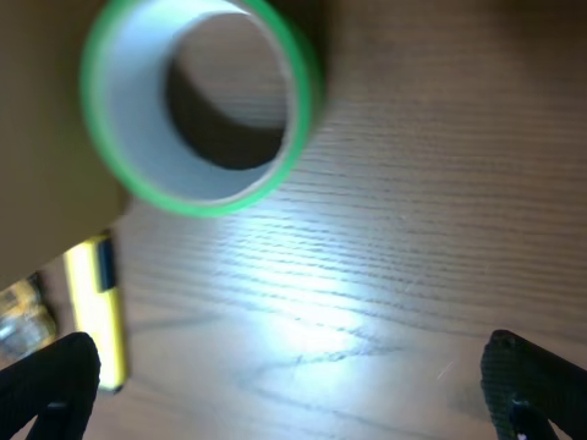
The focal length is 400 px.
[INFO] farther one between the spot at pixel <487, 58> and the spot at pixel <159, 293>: The spot at pixel <159, 293>.
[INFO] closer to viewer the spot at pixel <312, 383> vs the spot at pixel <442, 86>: The spot at pixel <442, 86>.
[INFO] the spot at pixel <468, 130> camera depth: 182 millimeters.
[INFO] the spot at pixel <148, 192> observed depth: 166 millimeters.
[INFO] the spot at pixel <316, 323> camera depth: 234 millimeters.
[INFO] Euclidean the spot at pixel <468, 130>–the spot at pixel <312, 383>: 174 millimeters.
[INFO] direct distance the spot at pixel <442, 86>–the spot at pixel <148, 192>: 137 millimeters.
